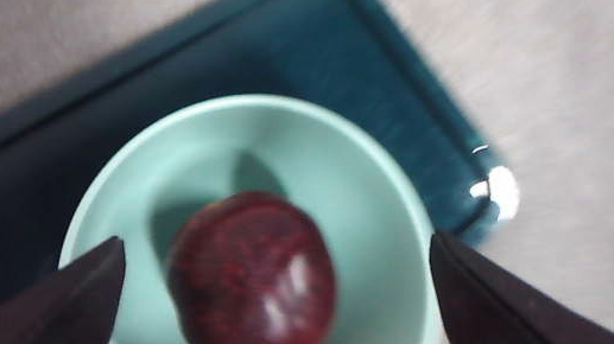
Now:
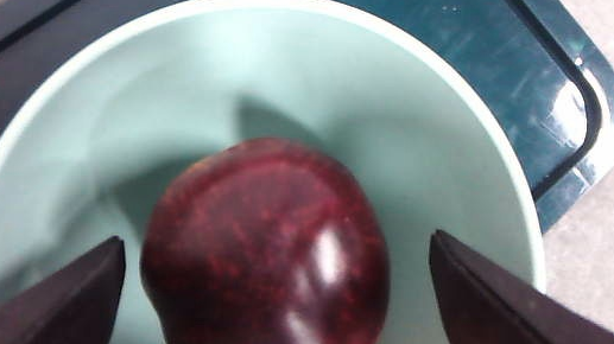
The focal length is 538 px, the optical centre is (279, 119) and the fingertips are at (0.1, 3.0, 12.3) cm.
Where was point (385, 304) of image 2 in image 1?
[334, 305]
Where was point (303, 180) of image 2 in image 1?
[286, 219]
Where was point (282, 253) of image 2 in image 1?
[270, 265]
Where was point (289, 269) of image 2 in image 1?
[275, 276]
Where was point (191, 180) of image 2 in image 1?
[212, 214]
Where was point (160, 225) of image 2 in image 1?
[188, 245]
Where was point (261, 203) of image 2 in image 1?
[259, 232]
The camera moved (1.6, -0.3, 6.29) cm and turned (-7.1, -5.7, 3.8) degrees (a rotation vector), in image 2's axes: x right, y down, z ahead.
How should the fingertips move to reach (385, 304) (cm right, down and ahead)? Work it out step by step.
Match in image 1: (334, 305)
Lens distortion: small
With the camera's turn undone = (334, 305) rotated by (7.1, 5.7, -3.8) degrees = (396, 230)
Disparity in y = 230 - 304 = -74 px
Pixels from centre = 230 - 119 = 111 px
Depth = (focal length * move down - pixels from centre * move ahead) / disparity = (538 * (-0.3) - 111 * 6.29) / (-74) = (-161.4 - 698.19) / (-74) = -859.59 / (-74) = 11.6 cm
Right of the camera = (x - centre x) * depth / focal length = (385 - 279) * 11.6 / 538 = 2.3 cm
Down from the camera = (y - centre y) * depth / focal length = (304 - 119) * 11.6 / 538 = 4.0 cm
Offset = (right, down, depth) - fingertips = (2.3, 4.0, 11.6) - (0.1, 3.0, 12.3) = (2.2, 1.0, -0.7) cm
If I closed now, would that point be between the fingertips? maybe
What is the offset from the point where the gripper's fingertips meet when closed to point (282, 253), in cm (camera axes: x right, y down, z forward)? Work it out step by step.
Match in image 1: (270, 265)
Lens distortion: small
With the camera's turn undone = (270, 265) rotated by (7.1, 5.7, -3.8) degrees = (331, 194)
Disparity in y = 194 - 253 = -59 px
Pixels from centre = 194 - 119 = 75 px
Depth = (focal length * move down - pixels from centre * move ahead) / disparity = (538 * (-0.3) - 75 * 6.29) / (-59) = (-161.4 - 471.75) / (-59) = -633.15 / (-59) = 10.7 cm
Right of the camera = (x - centre x) * depth / focal length = (282 - 279) * 10.7 / 538 = 0.1 cm
Down from the camera = (y - centre y) * depth / focal length = (253 - 119) * 10.7 / 538 = 2.7 cm
Offset = (right, down, depth) - fingertips = (0.1, 2.7, 10.7) - (0.1, 3.0, 12.3) = (0.0, -0.3, -1.6) cm
If I closed now, would that point be between the fingertips? yes
